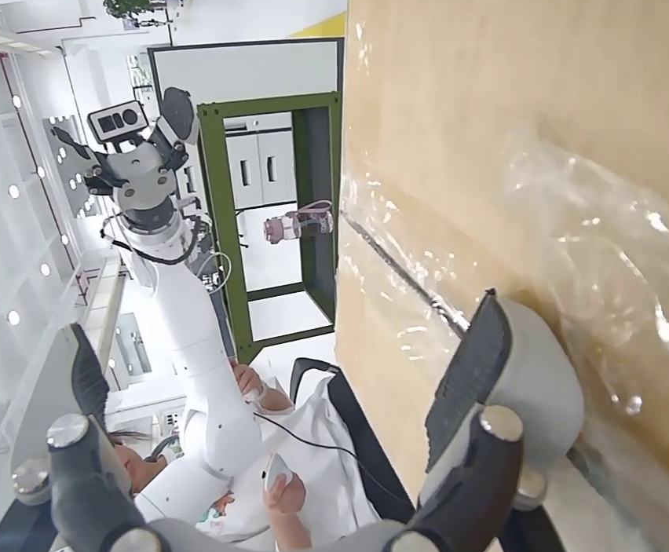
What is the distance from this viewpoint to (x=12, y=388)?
4561mm

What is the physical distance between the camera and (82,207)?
6115 millimetres

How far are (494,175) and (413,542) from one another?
0.259 ft

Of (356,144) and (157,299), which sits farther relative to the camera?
(157,299)

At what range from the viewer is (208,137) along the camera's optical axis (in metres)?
0.81

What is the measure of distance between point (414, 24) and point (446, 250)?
0.06 metres

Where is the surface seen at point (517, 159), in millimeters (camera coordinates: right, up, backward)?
(39, 25, -86)

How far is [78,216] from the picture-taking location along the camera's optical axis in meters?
6.17

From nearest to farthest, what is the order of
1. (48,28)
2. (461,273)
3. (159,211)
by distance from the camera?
(461,273), (159,211), (48,28)

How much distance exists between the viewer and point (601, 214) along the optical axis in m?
0.07

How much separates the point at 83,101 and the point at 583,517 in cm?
790.9

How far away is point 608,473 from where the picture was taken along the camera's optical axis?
3.25 inches

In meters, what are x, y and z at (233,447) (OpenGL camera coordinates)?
(-0.150, -0.250, -0.520)

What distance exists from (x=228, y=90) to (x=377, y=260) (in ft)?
5.08

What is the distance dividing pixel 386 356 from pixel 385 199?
0.07 metres

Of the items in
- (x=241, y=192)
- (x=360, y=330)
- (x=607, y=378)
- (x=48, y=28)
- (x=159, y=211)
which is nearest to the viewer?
(x=607, y=378)

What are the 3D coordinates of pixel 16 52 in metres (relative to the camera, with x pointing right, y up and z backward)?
(-5.365, 3.848, -5.694)

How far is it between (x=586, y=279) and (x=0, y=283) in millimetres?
6846

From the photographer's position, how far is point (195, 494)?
49.3 centimetres

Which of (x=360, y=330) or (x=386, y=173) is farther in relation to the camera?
(x=360, y=330)

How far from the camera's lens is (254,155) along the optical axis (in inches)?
66.70

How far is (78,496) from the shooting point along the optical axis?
0.06 meters

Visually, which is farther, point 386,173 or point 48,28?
point 48,28
